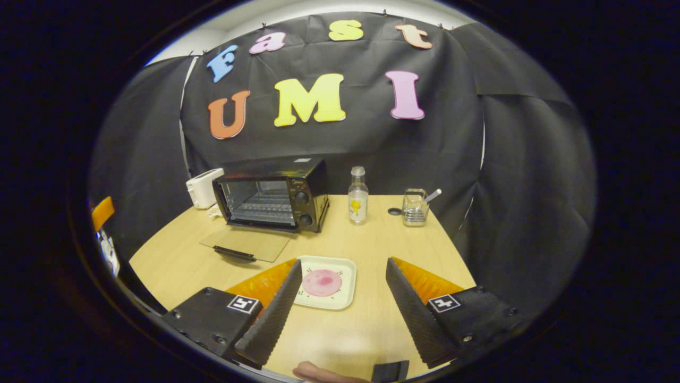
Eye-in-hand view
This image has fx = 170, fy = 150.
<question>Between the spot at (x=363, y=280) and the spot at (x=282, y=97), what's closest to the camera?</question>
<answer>The spot at (x=363, y=280)</answer>
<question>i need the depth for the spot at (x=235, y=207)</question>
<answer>54.2 centimetres</answer>
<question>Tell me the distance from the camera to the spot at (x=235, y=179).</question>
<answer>45.4 centimetres</answer>
